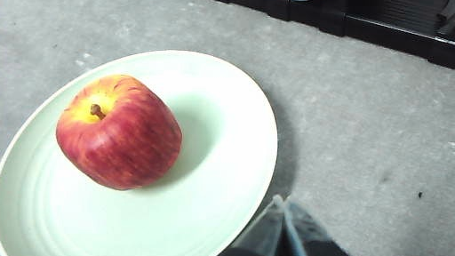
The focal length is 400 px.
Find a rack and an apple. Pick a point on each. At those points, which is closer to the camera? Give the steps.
Rack: at (393, 6), depth: about 36.4 cm
Apple: at (120, 132), depth: about 23.3 cm
Depths: 23.3 < 36.4
Closer: apple
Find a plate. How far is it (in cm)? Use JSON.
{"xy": [205, 188], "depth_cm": 28.0}
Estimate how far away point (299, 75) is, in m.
0.337
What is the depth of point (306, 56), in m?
0.348
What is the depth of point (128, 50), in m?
0.375
